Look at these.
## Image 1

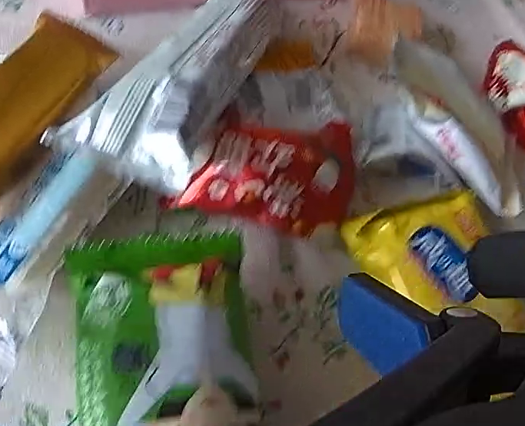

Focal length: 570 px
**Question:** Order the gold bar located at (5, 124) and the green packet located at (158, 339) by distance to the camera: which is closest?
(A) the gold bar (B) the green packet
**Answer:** (B)

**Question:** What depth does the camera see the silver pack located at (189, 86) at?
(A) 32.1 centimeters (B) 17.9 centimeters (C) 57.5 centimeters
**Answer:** (B)

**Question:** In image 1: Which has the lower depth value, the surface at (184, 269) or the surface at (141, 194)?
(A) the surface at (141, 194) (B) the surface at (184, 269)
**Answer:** (B)

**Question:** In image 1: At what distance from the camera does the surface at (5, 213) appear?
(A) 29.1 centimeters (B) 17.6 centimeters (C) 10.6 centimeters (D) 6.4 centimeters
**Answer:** (B)

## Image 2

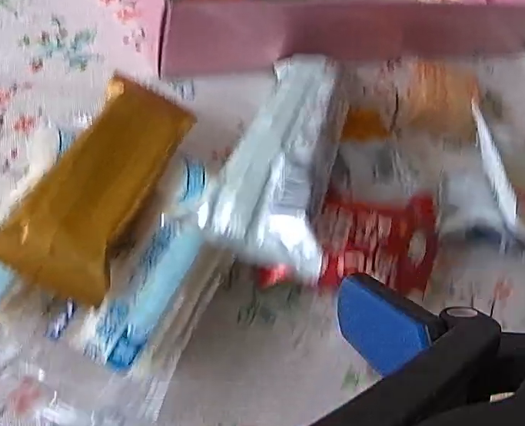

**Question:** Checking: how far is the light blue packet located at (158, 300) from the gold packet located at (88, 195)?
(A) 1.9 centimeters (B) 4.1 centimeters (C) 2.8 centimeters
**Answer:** (B)

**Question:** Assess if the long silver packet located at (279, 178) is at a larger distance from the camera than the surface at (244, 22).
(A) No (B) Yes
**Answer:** (A)

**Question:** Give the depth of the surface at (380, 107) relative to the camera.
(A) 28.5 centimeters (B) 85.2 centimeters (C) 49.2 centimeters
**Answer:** (A)

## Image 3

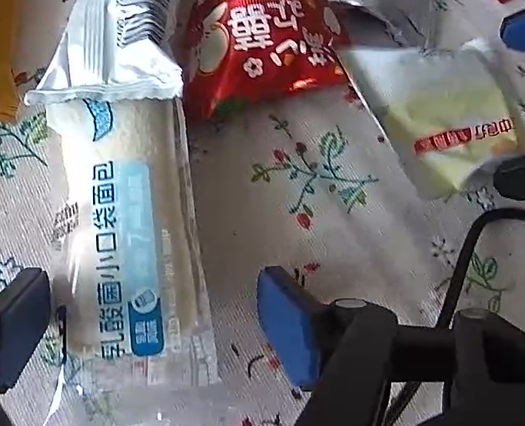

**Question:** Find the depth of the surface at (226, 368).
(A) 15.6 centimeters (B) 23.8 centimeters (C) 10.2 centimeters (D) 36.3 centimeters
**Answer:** (A)

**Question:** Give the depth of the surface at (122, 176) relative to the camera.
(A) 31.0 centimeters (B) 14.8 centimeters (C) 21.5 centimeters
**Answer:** (B)

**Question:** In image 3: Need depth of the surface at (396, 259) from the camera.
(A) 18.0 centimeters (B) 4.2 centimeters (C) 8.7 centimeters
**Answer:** (A)

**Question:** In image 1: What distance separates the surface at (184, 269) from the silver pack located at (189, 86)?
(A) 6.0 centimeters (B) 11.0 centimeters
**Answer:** (A)

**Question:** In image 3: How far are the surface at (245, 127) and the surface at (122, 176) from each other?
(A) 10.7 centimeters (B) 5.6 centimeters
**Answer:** (B)

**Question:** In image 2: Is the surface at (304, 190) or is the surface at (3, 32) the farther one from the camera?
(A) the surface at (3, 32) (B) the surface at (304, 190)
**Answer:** (A)

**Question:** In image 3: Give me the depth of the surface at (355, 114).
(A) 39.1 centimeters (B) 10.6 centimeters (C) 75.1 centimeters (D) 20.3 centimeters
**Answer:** (D)

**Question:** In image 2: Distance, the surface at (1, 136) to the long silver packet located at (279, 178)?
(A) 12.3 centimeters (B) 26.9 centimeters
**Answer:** (A)

